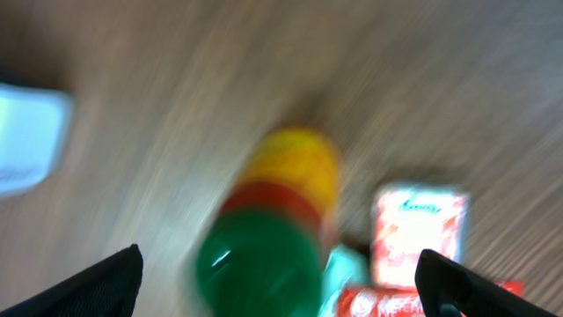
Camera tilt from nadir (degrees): 15
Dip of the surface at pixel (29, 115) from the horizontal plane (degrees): 87
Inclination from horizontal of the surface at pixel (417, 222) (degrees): 1
